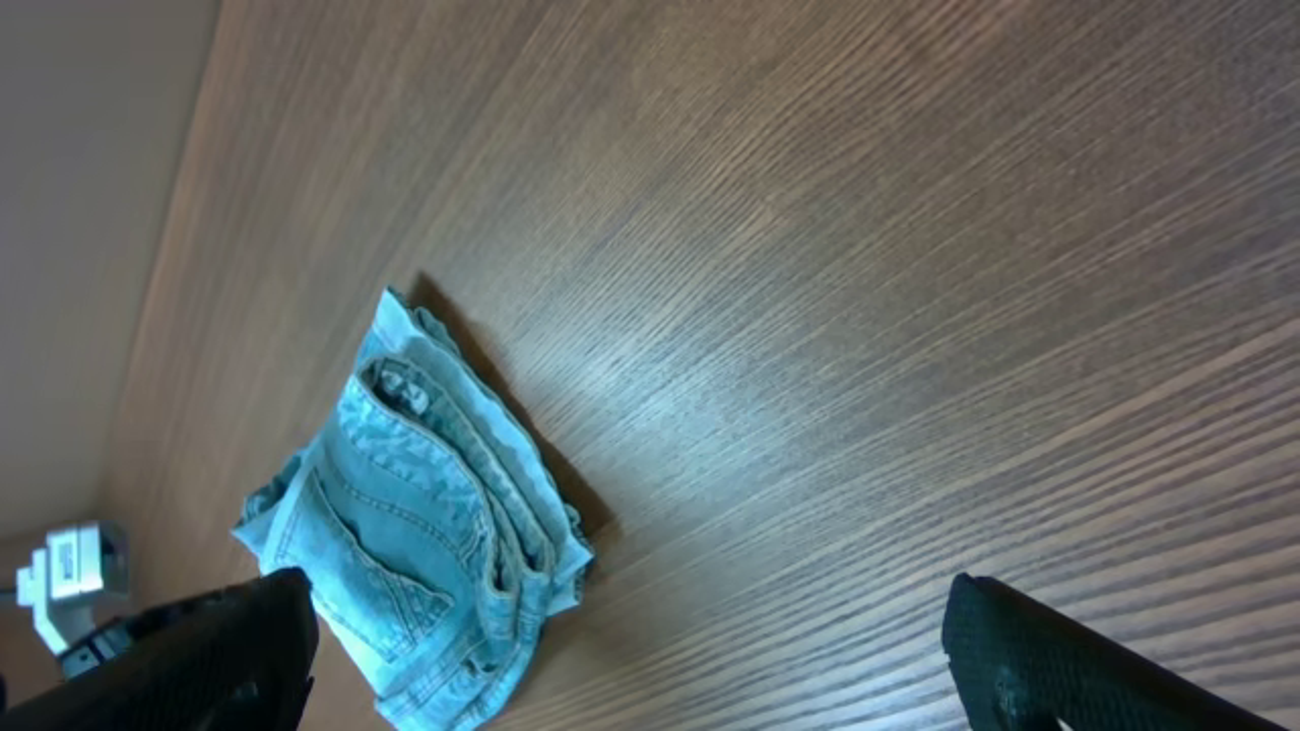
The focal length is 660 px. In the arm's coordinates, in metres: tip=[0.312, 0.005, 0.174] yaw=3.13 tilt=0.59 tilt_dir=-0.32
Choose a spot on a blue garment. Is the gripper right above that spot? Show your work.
Blue garment: at (413, 508)
Going straight down, the gripper lands at: (912, 356)
Error right in the image ≈ -0.252 m
Error up in the image ≈ -0.117 m
Image right, in the arm's axes = (cos(yaw), sin(yaw)) = (cos(3.13), sin(3.13)) = (-1.000, 0.012)
Image up, in the arm's axes = (-sin(yaw), cos(yaw)) = (-0.012, -1.000)
Move = error right * image right + error up * image up = -0.252 * (-1.000, 0.012) + (-0.117) * (-0.012, -1.000) = (0.253, 0.114) m
Target = tip + move = (0.312, 0.005) + (0.253, 0.114) = (0.565, 0.119) m
Length of the move = sqrt(0.253^2 + 0.114^2) = 0.277 m
Lined up (within 0.02 m)? 0.277 >= 0.02, so no
